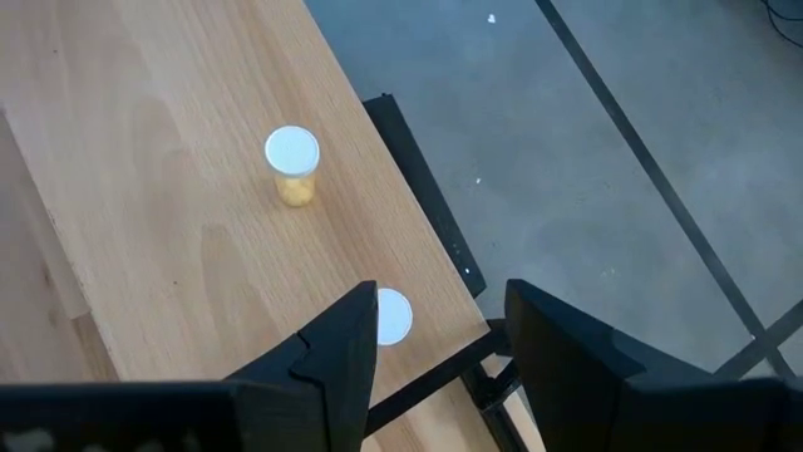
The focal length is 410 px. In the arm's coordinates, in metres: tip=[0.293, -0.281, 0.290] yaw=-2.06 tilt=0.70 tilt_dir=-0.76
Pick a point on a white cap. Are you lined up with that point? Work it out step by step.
White cap: pixel (291, 143)
Going straight down, the gripper lands at: (390, 322)
Gap right in the picture ≈ -0.052 m
Gap up in the picture ≈ 0.085 m
Picture right, in the arm's axes = (cos(yaw), sin(yaw)) = (cos(-2.06), sin(-2.06)) = (-0.470, -0.883)
Picture up, in the arm's axes = (-sin(yaw), cos(yaw)) = (0.883, -0.470)
Move = gap right × picture right + gap up × picture up = -0.052 × (-0.470, -0.883) + 0.085 × (0.883, -0.470) = (0.099, 0.006) m
New position = tip + move = (0.293, -0.281) + (0.099, 0.006) = (0.392, -0.275) m
Length of the move = √(0.099² + 0.006²) = 0.099 m
Lined up (within 0.02 m)? 0.099 ≥ 0.02, so no
